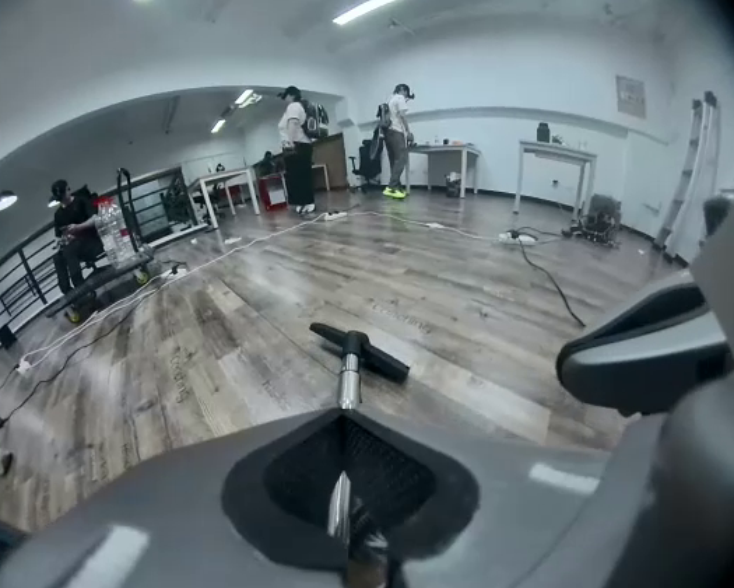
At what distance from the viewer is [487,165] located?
310.4 cm

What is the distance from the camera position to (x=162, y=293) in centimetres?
89.4

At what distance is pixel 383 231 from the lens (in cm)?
145.1

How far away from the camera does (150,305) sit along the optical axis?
777 mm

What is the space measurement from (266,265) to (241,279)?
0.17m

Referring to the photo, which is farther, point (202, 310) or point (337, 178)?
point (337, 178)

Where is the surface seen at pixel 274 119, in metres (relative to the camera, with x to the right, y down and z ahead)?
(-2.906, -5.913, 5.517)

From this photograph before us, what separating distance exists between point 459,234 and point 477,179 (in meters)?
2.88

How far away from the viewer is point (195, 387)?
0.42 m

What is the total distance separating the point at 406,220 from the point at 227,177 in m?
2.78

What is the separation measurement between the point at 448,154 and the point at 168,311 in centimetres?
433.6

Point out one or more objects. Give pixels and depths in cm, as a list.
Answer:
- black T-shaped floor nozzle (361, 352): 41.5 cm
- silver metal wand (344, 381): 33.5 cm

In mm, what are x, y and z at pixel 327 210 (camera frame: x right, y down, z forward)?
(-451, -998, 2394)

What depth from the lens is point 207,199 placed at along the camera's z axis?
2.35 metres

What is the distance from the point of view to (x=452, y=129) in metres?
3.15

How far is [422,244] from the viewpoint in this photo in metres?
1.19

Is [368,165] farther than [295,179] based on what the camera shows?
Yes

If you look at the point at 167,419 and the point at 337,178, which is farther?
the point at 337,178
